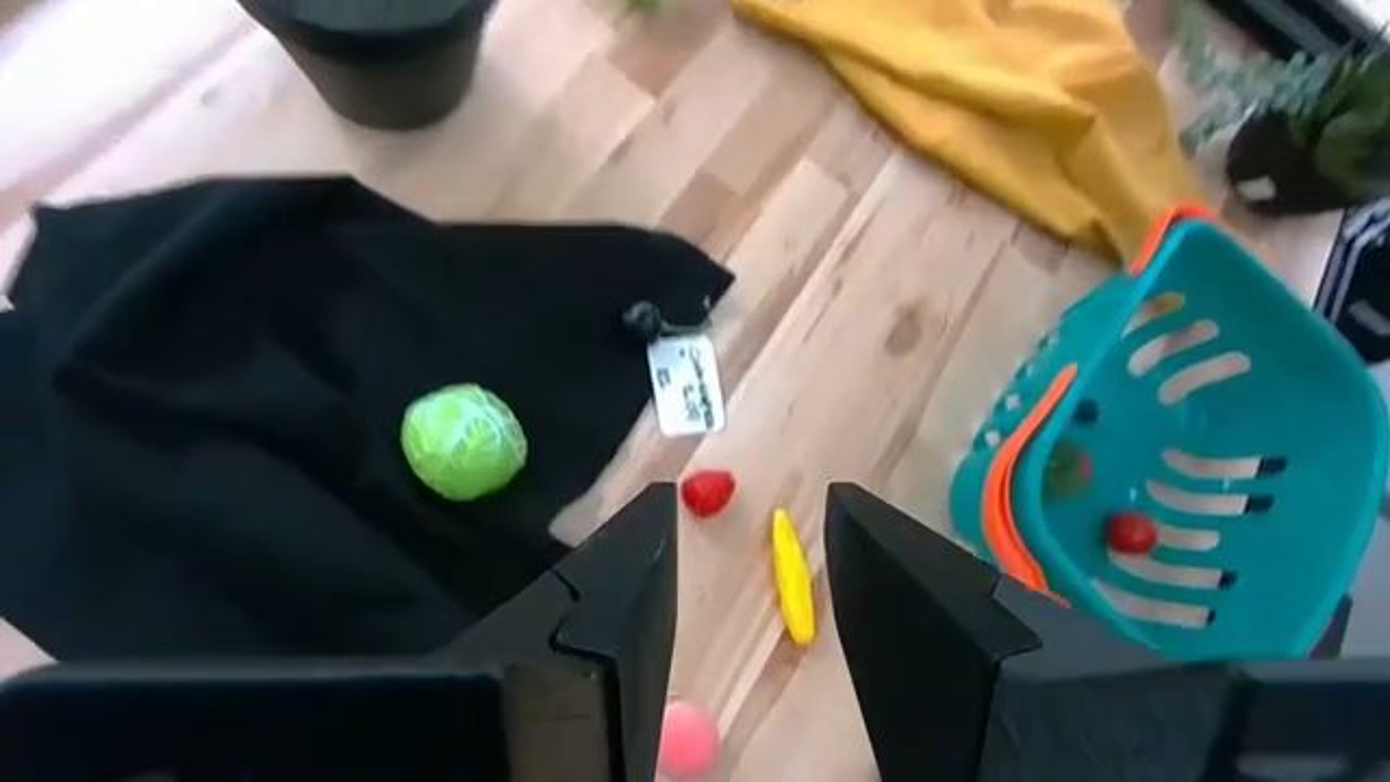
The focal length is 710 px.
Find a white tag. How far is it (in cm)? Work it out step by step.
Position in the image: (689, 387)
Opposite edges: (678, 336), (694, 434)
Span in pixels = sqrt((694 - 678)^2 + (434 - 336)^2) = 99 px
Physical span: about 5.3 cm
Distance from the camera = focal length * physical span / span in pixels = 710 * 5.3 / 99 = 38.0 cm
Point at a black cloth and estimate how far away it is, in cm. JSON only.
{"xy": [237, 394], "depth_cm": 28.3}
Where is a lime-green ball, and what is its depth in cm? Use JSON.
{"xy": [463, 442], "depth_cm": 29.5}
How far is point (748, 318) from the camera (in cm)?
39.2
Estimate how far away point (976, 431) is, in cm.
41.2
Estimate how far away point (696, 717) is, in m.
0.33
